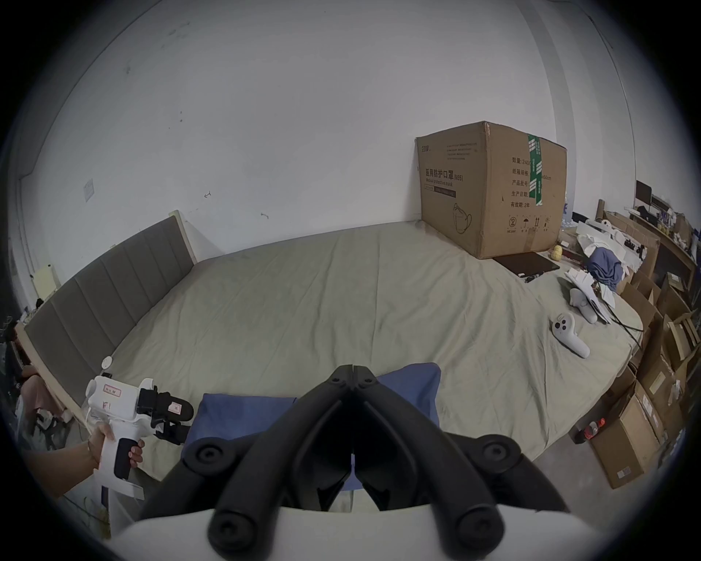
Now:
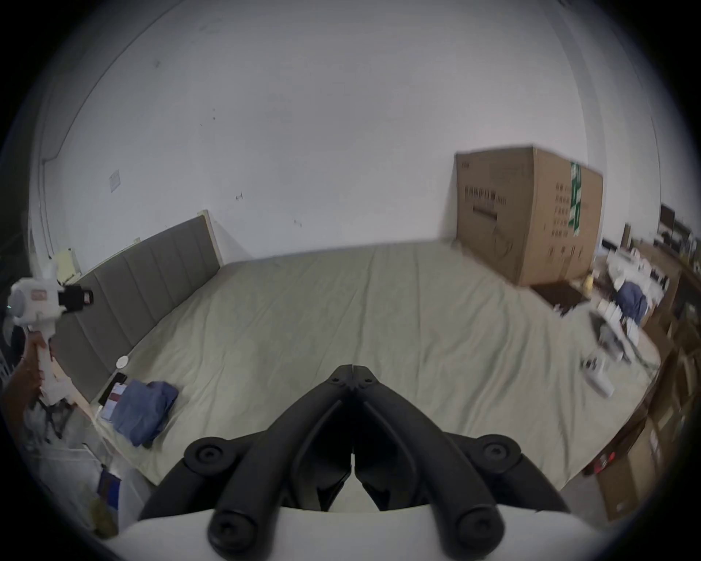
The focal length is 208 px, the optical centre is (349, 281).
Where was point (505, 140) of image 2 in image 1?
[466, 122]
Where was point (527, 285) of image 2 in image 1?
[490, 256]
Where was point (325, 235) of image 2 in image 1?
[291, 226]
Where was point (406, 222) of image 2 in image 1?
[369, 207]
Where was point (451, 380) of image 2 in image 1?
[406, 344]
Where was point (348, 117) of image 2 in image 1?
[308, 110]
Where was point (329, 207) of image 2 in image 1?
[294, 197]
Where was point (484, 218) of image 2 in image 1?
[444, 196]
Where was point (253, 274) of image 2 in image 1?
[224, 268]
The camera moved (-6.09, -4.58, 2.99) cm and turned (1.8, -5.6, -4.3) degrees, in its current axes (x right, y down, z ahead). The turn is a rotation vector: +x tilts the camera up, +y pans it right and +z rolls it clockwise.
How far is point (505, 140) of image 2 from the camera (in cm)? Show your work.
In image 1: (466, 122)
Lens distortion: too large to triangulate
Depth ≈ 82.9 cm
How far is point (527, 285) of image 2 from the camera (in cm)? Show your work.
In image 1: (490, 256)
Lens distortion: too large to triangulate
Depth ≈ 59.7 cm
